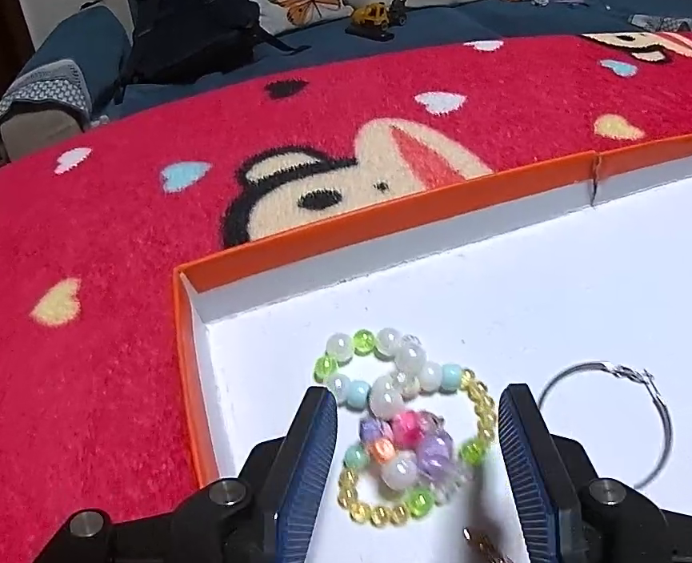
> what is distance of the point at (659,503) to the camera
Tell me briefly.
4.7 inches from the camera.
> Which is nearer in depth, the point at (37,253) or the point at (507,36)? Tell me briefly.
The closer one is the point at (37,253).
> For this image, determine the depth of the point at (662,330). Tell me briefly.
The point at (662,330) sits about 6.4 inches away.
